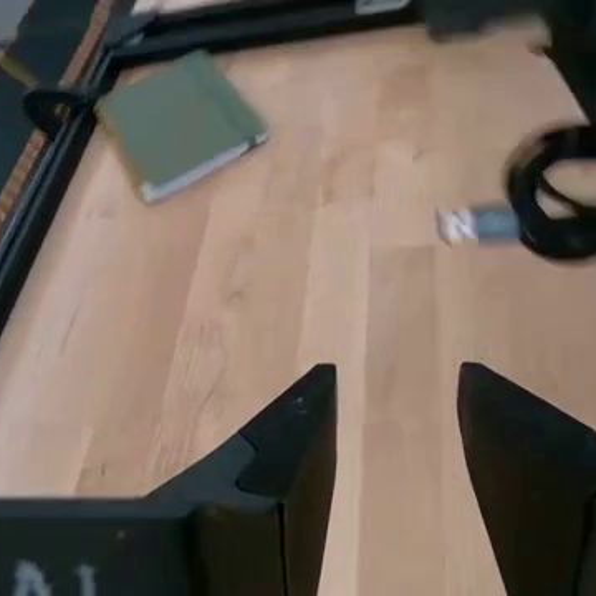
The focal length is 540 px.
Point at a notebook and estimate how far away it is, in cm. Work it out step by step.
Position in the image: (177, 118)
Opposite edges: (122, 153), (235, 91)
Span in the image = √((235 - 122)² + (153 - 91)²) = 129 px
Actual span ≈ 12.5 cm
Depth = focal length × actual span / span in the image = 540 × 12.5 / 129 = 52.3 cm
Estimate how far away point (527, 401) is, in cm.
8.6
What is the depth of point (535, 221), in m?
0.222
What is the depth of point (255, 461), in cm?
6.6
